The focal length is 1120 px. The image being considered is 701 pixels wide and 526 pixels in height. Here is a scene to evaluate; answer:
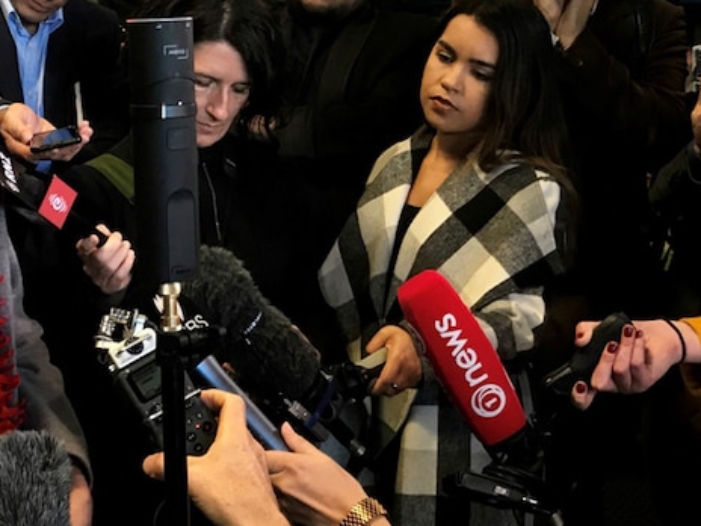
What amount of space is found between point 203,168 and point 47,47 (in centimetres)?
72

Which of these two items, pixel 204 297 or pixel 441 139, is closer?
pixel 204 297

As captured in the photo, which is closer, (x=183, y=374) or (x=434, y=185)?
(x=183, y=374)

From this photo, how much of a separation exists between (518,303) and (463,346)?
1.33ft

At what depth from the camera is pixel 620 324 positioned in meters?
1.40

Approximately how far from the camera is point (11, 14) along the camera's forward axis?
2.29 metres

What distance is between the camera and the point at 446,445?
173 centimetres

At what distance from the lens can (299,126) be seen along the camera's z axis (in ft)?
7.16

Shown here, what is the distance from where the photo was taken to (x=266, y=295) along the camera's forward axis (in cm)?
182

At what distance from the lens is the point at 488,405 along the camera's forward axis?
1.37 metres

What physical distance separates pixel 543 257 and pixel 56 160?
2.61ft

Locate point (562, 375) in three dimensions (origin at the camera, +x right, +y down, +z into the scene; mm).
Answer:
(252, 134, 1371)

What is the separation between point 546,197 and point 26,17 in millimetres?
1173

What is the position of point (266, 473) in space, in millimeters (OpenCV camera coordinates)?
(-78, 196, 1047)

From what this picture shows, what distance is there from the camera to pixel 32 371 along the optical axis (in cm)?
140

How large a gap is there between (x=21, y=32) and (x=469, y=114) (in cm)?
104

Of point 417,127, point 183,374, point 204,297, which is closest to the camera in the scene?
point 183,374

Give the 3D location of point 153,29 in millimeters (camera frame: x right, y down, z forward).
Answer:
(-150, -177, 837)

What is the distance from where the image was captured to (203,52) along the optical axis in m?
1.77

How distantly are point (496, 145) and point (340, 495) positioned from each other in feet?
2.81

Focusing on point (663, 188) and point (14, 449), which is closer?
point (14, 449)

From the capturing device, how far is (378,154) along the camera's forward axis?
2.22m

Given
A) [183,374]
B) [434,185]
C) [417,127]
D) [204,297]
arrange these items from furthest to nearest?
[417,127] → [434,185] → [204,297] → [183,374]
